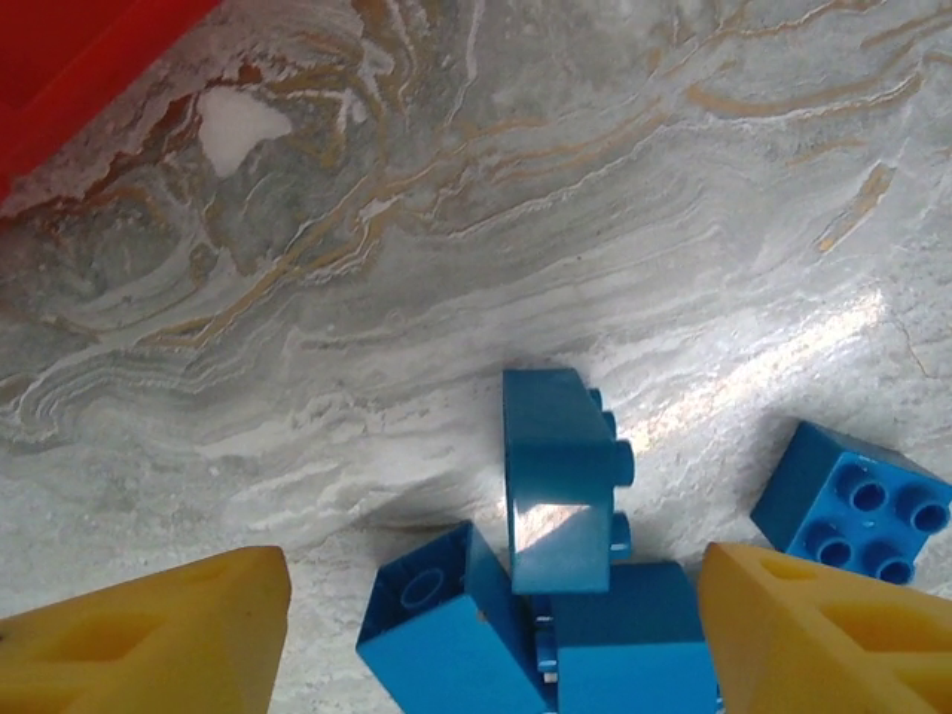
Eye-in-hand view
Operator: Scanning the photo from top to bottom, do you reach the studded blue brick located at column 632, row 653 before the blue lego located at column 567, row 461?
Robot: no
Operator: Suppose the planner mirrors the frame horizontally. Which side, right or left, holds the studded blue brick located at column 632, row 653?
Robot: left
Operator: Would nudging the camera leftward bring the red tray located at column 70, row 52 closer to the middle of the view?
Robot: yes
